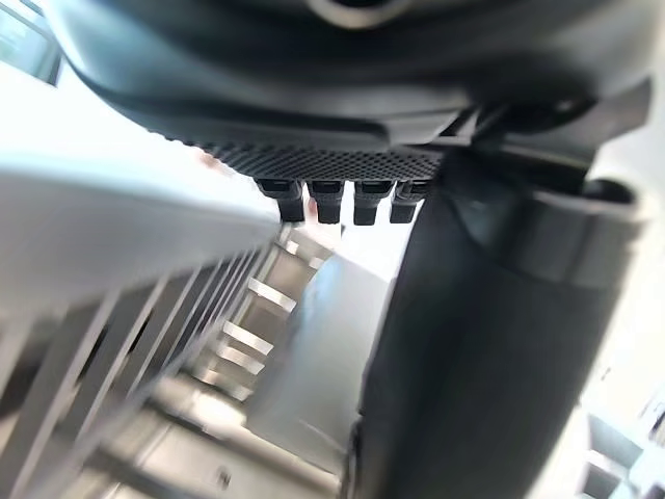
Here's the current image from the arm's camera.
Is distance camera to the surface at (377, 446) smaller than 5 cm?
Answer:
No
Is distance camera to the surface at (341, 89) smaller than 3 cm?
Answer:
No
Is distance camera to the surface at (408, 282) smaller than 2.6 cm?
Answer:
No
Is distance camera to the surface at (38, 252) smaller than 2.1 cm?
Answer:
No
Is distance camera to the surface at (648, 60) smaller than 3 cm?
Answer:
No
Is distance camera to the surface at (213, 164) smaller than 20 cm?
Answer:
Yes
